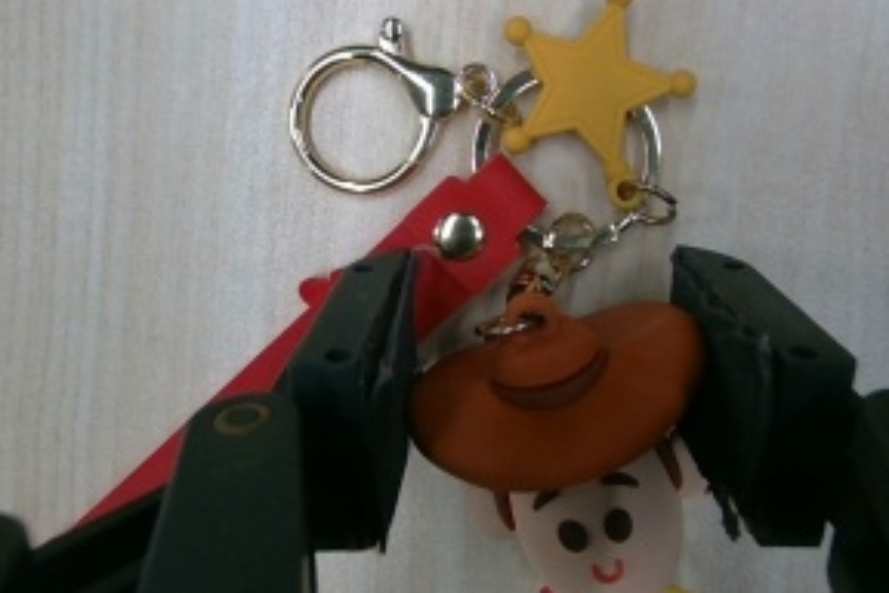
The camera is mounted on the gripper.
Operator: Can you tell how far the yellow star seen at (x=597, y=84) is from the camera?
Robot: 4.1 inches.
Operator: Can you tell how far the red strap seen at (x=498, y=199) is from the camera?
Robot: 4.1 inches.
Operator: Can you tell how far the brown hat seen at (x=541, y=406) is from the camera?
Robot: 2.9 inches.
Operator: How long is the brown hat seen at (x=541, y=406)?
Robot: 1.3 inches.
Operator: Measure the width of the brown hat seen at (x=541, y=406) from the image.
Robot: 0.8 inches.
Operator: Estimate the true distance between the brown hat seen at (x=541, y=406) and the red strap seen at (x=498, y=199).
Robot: 1.6 inches.
